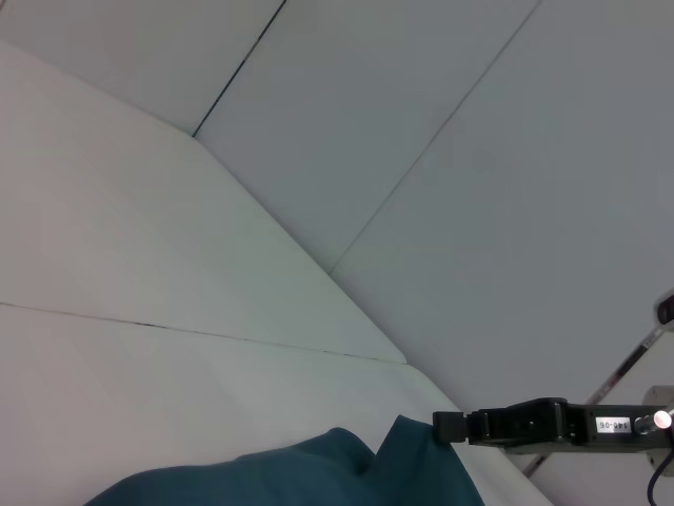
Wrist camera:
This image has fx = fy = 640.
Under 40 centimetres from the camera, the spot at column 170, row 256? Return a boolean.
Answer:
false
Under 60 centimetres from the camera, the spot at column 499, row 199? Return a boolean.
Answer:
false
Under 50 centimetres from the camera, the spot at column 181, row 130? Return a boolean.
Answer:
false
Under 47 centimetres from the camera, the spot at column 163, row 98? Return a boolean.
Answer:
false
